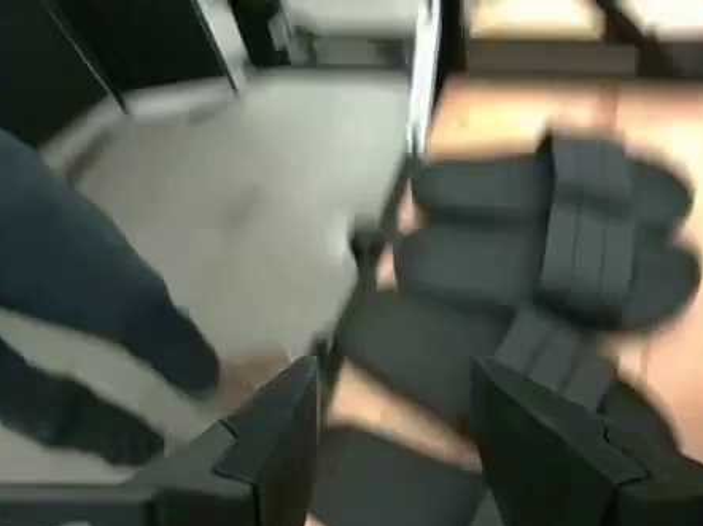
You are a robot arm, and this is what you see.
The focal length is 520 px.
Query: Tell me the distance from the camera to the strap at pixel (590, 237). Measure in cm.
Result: Roughly 39.8 centimetres
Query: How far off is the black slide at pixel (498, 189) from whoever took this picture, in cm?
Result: Roughly 46.0 centimetres
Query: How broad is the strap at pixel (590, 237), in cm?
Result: Roughly 6.4 centimetres
